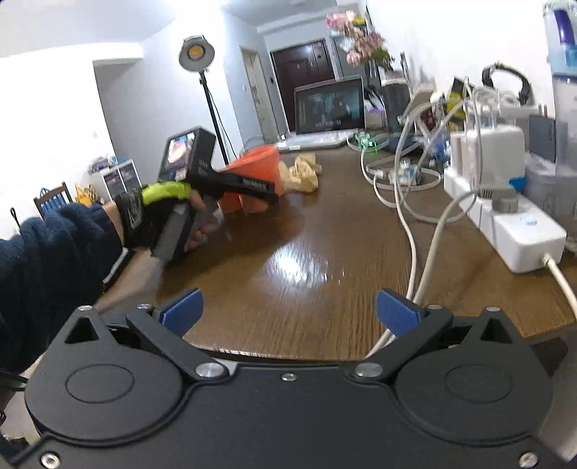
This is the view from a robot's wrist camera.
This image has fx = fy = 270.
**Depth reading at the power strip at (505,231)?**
7.6 in

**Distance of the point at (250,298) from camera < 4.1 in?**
no

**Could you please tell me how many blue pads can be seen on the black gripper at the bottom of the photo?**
There are two blue pads on the gripper.

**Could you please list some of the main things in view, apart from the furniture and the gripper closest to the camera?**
Power strip, white cables, laptop, flowers, orange container, tan cloth, hand-held black device

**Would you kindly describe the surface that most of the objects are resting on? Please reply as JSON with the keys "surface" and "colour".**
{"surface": "shiny wooden tabletop", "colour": "brown"}

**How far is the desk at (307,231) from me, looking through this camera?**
13.6 in

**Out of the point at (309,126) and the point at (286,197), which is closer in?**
the point at (286,197)

